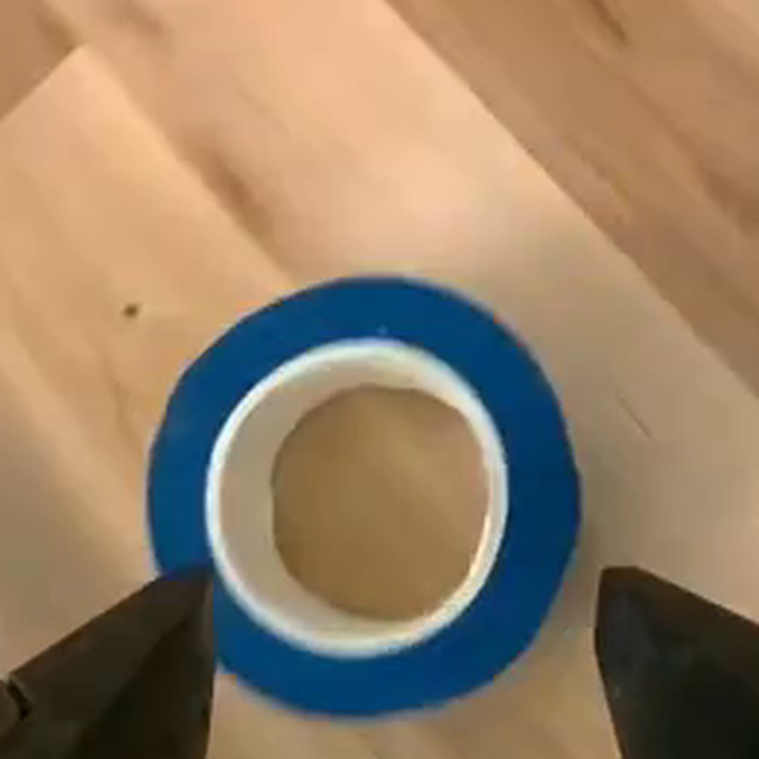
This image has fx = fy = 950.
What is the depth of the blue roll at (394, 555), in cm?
13.7
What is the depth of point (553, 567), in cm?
12.9
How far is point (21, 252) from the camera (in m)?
0.178
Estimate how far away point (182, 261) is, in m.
0.170
